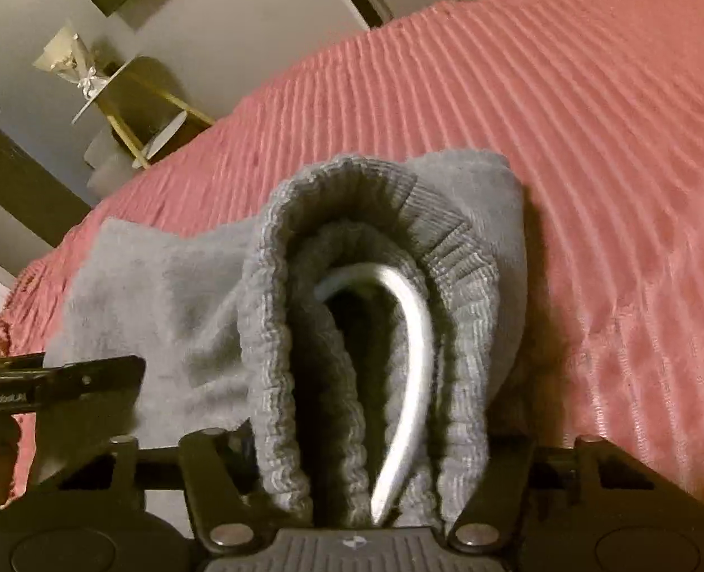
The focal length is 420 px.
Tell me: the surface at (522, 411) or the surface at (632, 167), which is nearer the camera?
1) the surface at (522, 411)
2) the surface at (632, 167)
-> 1)
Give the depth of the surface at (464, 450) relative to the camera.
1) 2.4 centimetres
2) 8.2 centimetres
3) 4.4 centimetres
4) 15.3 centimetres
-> 2)
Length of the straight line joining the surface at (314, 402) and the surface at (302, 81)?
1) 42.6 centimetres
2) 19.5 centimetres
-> 1)
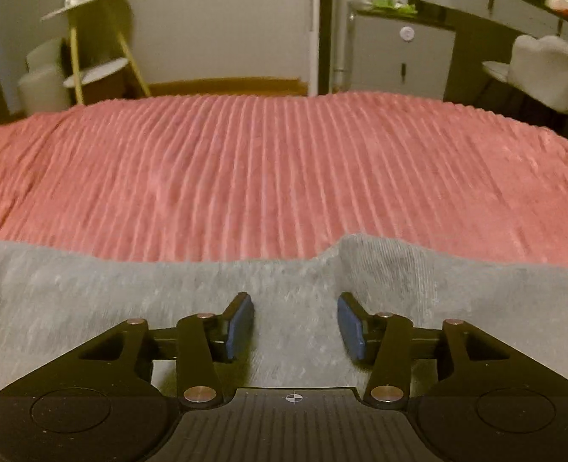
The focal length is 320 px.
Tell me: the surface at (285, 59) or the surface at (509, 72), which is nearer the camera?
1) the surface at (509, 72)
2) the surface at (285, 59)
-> 1)
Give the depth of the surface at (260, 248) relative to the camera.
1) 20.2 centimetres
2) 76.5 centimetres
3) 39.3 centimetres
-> 1)
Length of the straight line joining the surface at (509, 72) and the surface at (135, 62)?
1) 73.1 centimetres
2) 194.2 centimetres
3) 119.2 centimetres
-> 2)
